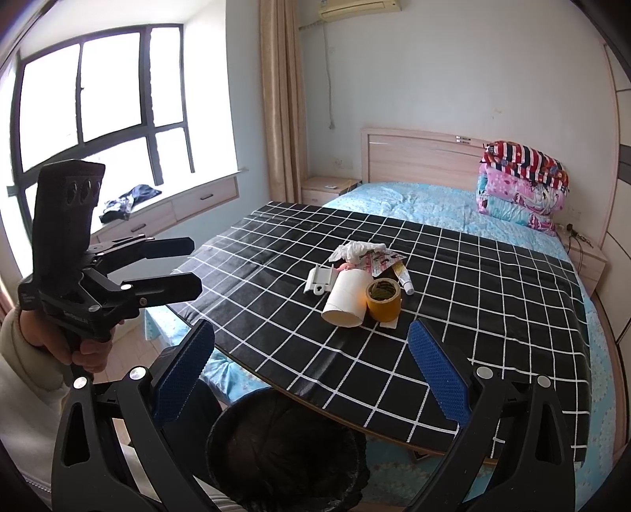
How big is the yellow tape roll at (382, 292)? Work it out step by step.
True size ~ 6.1 cm
Edge pixels: (382, 278), (385, 322)
Size in the image = sqrt((385 - 382)**2 + (322 - 278)**2) = 44 px
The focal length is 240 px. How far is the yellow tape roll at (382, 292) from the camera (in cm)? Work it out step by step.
Distance = focal length * true size / size in the image = 240 * 6.1 / 44 = 33.3 cm
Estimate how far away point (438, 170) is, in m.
1.697
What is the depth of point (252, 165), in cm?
180.6
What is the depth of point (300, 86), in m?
1.779
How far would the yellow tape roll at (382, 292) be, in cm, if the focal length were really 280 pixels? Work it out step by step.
Distance = focal length * true size / size in the image = 280 * 6.1 / 44 = 38.8 cm
